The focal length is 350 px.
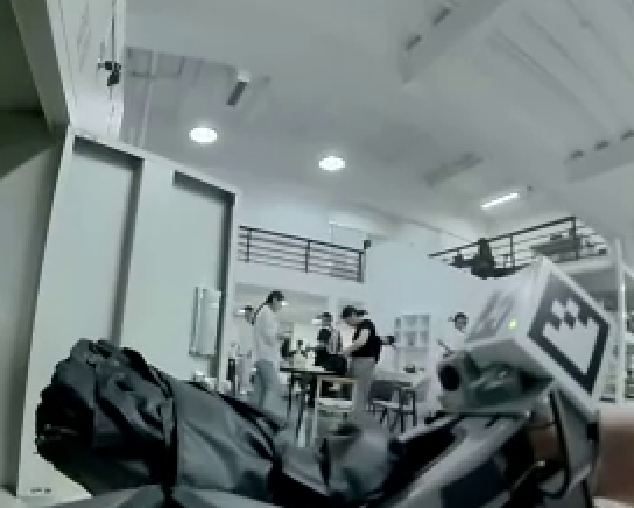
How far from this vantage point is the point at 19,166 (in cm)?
30.0

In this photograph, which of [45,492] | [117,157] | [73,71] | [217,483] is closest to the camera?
[217,483]

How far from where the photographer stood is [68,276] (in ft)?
1.018

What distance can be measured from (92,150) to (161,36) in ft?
5.910

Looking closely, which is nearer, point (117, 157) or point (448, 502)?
point (448, 502)

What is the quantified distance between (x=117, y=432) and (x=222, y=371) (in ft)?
1.107

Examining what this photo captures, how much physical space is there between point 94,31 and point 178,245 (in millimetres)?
316

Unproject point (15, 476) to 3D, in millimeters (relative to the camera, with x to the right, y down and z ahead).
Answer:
(-295, 234, 224)

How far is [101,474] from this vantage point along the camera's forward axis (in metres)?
0.117

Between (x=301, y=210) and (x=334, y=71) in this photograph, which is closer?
(x=334, y=71)

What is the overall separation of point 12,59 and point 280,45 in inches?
79.06

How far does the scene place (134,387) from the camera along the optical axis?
140mm

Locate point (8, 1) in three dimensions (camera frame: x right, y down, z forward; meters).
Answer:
(-0.195, -0.203, 0.168)

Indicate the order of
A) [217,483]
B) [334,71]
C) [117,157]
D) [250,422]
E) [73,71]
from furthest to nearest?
[334,71], [117,157], [73,71], [250,422], [217,483]

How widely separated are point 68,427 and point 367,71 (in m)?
2.453

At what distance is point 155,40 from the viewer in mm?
1702

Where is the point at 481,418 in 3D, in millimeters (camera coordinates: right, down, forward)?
(102, 90, 204)

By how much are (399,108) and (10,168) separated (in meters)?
2.529

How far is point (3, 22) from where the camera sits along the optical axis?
0.607 ft

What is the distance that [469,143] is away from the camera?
2.826 m

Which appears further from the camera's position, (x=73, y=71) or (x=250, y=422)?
(x=73, y=71)

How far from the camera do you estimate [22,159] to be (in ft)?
0.995

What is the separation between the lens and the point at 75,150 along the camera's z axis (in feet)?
1.114
